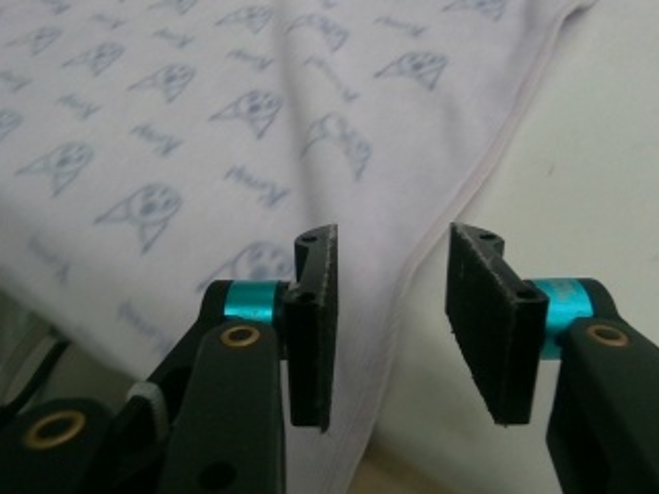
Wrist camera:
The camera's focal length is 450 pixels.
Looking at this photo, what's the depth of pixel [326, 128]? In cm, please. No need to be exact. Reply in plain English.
17 centimetres from the camera.
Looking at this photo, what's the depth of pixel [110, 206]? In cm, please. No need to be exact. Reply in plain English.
17 centimetres from the camera.
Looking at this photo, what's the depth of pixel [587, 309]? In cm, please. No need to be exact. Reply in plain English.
7 centimetres from the camera.
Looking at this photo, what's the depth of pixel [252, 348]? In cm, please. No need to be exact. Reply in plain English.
7 centimetres from the camera.
